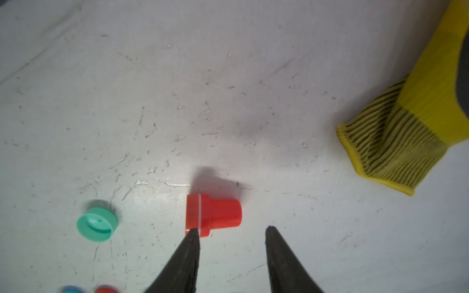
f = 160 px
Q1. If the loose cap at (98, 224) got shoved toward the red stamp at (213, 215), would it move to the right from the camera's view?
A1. yes

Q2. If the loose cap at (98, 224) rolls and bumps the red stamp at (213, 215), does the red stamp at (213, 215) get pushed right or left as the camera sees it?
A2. right

